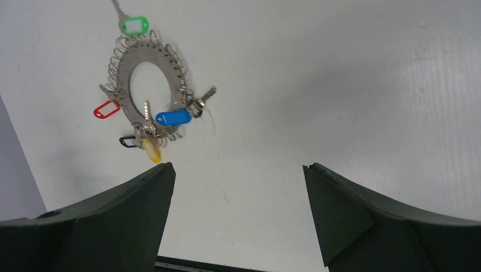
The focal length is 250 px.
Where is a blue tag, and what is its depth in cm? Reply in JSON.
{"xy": [177, 117], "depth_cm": 33.2}
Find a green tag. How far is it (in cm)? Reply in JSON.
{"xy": [134, 25], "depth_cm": 34.4}
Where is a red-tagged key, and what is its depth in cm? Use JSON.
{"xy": [109, 107], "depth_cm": 41.8}
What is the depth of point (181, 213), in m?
0.396
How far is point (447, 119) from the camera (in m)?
0.204
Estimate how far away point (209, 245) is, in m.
0.384
